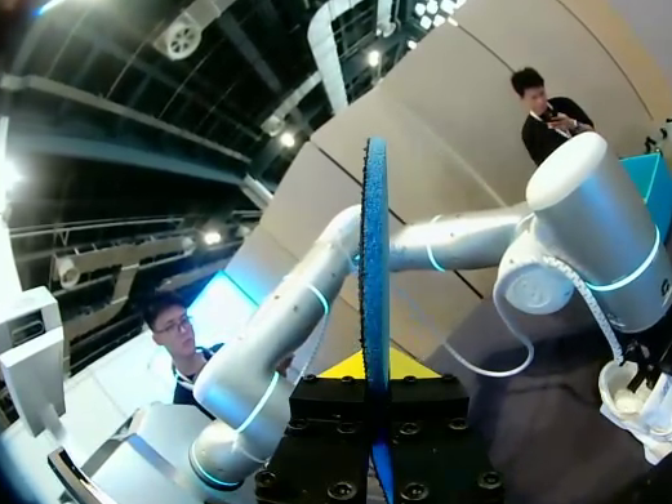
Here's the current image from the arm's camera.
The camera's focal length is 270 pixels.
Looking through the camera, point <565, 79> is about 1.12 m away.
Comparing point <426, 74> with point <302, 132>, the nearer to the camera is point <426, 74>.
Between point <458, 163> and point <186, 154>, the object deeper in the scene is point <186, 154>.
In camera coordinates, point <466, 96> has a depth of 1.51 m.
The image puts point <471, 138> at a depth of 1.62 m.
